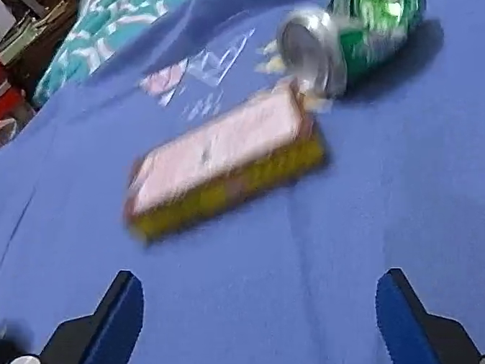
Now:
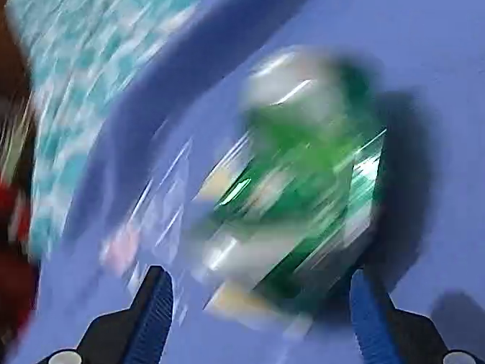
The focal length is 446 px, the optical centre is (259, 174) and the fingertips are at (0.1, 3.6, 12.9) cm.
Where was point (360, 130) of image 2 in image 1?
[408, 0]
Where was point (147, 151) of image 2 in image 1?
[214, 29]
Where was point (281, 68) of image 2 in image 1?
out of view
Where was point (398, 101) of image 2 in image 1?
[423, 23]
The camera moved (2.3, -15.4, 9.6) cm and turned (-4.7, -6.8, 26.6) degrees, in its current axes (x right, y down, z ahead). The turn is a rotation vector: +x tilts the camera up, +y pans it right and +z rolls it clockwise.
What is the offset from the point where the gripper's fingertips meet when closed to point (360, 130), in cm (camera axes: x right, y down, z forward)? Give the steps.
In image 1: (408, 0)
Lens distortion: too large to triangulate
Estimated depth ≈ 14.3 cm
Right of the camera = (x − centre x) × depth / focal length = (360 − 259) × 14.3 / 446 = 3.2 cm
Down from the camera = (y − centre y) × depth / focal length = (130 − 174) × 14.3 / 446 = -1.4 cm
From the fingertips = (right, down, depth) − fingertips = (3.2, -1.4, 14.3) − (0.1, 3.6, 12.9) = (3.1, -5.0, 1.4) cm
Between the fingers? no
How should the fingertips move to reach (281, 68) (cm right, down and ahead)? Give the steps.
In image 1: out of view, so can't triangulate
Estimated depth ≈ 16.2 cm
Right of the camera = (x − centre x) × depth / focal length = (281 − 259) × 16.2 / 446 = 0.8 cm
Down from the camera = (y − centre y) × depth / focal length = (68 − 174) × 16.2 / 446 = -3.9 cm
From the fingertips = (right, down, depth) − fingertips = (0.8, -3.9, 16.2) − (0.1, 3.6, 12.9) = (0.7, -7.5, 3.3) cm
Between the fingers? no
